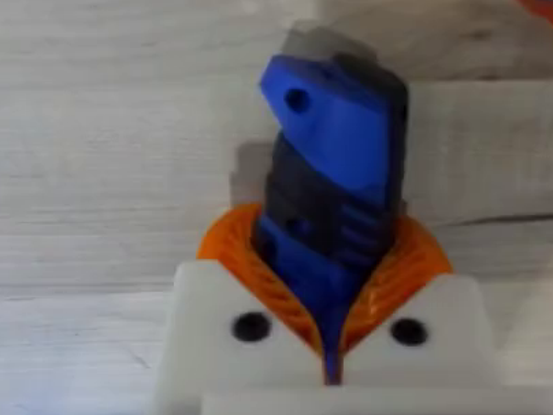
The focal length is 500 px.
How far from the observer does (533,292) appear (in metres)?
0.222

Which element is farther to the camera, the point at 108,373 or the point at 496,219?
the point at 108,373

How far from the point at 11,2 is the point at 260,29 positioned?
0.260ft

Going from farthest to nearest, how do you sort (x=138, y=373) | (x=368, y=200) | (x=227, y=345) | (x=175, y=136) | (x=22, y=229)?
(x=138, y=373) → (x=22, y=229) → (x=175, y=136) → (x=368, y=200) → (x=227, y=345)

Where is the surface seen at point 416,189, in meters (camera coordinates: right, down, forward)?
(0.056, -0.007, 0.197)

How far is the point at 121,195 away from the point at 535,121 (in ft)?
0.532

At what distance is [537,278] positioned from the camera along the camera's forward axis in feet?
0.717

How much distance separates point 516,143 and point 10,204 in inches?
7.86

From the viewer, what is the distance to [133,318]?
0.784 ft

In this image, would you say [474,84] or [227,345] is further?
[474,84]

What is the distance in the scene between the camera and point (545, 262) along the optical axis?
213 millimetres

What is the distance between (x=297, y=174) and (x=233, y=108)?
0.036m

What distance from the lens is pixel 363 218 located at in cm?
16.8

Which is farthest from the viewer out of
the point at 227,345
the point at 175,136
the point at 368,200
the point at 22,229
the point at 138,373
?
the point at 138,373

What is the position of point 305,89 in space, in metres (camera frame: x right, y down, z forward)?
(0.010, -0.038, 0.162)

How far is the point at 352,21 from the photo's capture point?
0.164 m

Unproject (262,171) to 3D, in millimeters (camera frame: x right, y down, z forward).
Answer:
(-5, -14, 196)

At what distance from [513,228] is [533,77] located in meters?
0.066

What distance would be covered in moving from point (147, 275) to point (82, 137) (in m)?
0.067

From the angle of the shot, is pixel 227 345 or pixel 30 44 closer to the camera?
pixel 227 345

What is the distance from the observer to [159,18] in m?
0.167

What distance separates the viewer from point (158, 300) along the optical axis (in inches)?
9.16

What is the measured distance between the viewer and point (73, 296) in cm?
23.3
